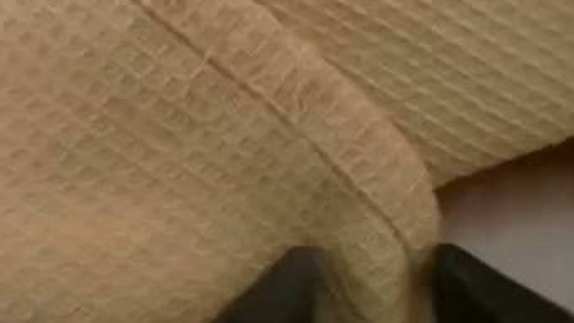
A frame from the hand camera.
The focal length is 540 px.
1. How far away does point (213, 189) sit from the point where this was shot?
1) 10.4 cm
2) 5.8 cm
1
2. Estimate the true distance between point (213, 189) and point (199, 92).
1.8 cm
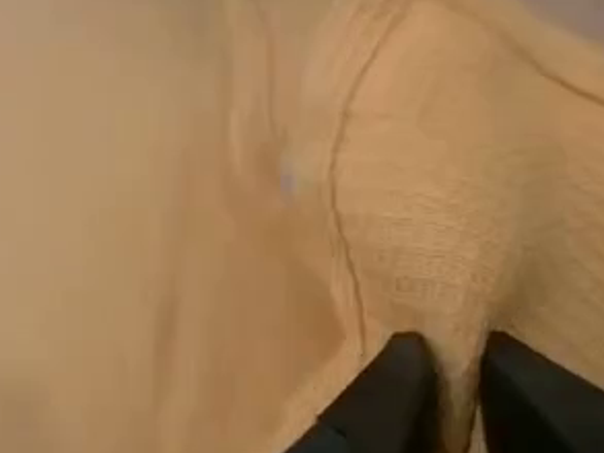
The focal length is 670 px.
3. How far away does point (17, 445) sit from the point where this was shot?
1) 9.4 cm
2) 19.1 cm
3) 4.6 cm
2
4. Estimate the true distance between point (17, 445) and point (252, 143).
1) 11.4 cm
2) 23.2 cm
1
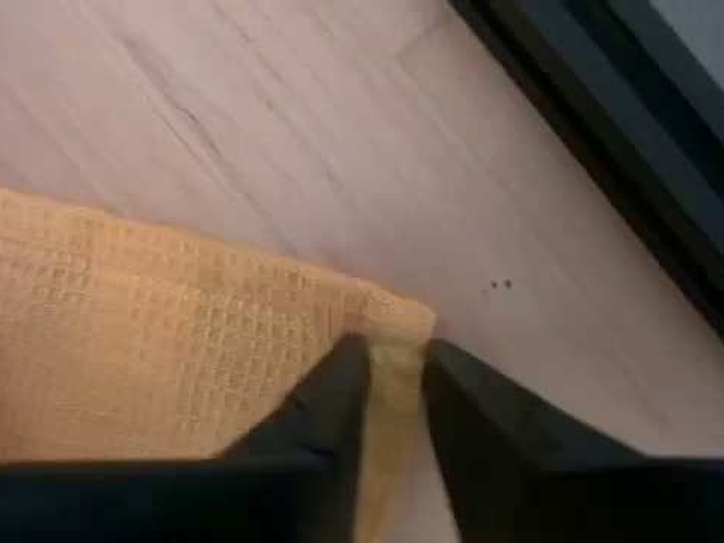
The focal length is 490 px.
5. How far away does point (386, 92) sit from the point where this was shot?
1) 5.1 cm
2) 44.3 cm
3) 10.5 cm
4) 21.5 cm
3
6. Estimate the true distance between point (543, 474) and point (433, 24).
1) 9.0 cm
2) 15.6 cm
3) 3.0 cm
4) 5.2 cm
1
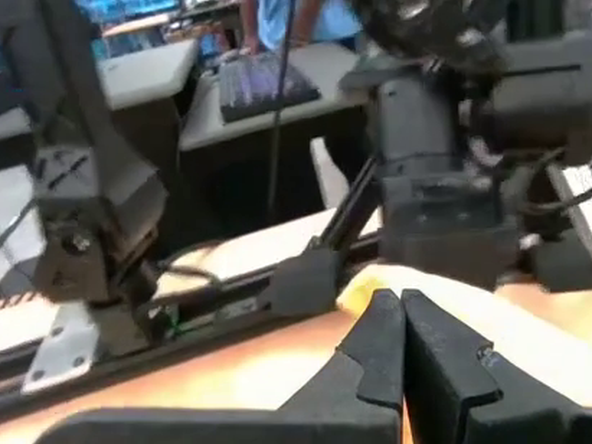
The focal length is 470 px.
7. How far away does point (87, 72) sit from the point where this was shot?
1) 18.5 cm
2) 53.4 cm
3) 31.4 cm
3
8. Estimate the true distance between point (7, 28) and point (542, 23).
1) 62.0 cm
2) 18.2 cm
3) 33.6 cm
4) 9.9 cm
3
